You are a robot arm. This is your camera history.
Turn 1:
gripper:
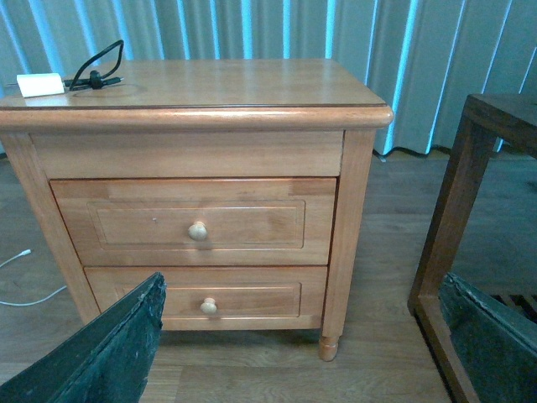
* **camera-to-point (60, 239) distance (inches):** 18.8
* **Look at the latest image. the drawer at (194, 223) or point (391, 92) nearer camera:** drawer at (194, 223)
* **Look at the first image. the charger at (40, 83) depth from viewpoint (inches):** 16.3
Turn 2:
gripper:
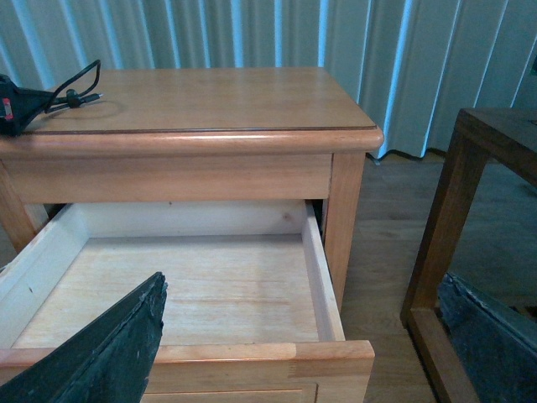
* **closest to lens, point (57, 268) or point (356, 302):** point (57, 268)
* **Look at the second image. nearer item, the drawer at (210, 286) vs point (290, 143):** point (290, 143)
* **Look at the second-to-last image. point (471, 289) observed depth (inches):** 3.5
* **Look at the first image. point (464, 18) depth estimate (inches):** 49.2
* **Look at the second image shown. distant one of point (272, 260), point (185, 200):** point (272, 260)
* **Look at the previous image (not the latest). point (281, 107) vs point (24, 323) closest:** point (281, 107)
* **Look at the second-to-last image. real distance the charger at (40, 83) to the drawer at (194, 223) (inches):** 10.3
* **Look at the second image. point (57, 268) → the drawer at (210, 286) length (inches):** 8.1
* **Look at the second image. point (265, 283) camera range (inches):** 17.3
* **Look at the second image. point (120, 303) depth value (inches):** 3.2
